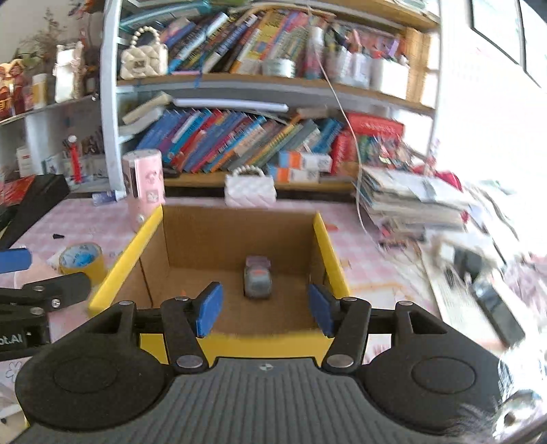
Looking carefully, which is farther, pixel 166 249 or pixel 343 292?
pixel 166 249

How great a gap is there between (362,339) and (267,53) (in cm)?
71.9

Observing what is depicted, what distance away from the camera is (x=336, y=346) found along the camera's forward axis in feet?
0.20

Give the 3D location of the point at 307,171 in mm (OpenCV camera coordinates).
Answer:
(124, -153, 701)

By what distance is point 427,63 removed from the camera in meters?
0.56

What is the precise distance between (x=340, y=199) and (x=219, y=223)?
1.522 feet

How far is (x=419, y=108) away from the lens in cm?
60.2

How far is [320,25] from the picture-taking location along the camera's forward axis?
53.3 cm

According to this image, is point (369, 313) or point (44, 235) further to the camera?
point (44, 235)

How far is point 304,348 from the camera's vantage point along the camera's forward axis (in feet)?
0.65

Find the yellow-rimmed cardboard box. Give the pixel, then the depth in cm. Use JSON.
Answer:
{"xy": [321, 232], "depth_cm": 33.4}

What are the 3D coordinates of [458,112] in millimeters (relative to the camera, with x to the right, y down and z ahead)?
(919, -537, 850)

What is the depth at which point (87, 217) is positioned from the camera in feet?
1.80

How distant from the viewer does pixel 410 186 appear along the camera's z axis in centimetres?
52.1

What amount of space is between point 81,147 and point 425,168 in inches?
46.51

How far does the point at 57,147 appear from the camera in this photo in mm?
750

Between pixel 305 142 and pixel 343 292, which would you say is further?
pixel 305 142

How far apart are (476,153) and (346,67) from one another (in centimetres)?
101.4
